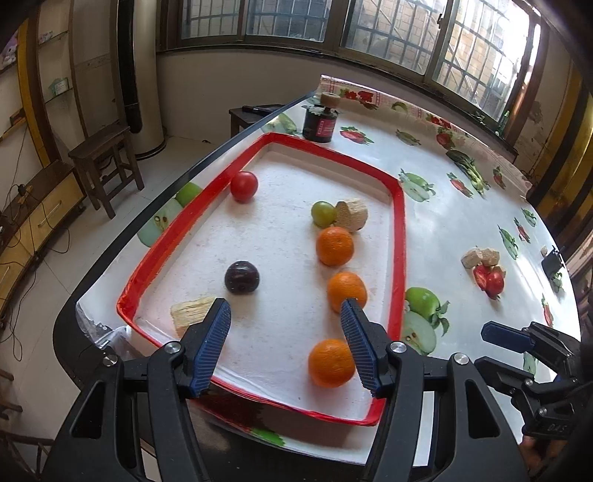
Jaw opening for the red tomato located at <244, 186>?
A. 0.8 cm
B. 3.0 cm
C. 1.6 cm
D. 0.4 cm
B
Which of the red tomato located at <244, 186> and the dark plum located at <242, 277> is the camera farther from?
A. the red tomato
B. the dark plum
A
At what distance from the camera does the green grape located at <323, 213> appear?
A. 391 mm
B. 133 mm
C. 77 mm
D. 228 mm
D
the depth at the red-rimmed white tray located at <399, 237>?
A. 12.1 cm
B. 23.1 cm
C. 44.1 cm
B
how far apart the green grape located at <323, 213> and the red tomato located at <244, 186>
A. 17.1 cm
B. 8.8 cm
B
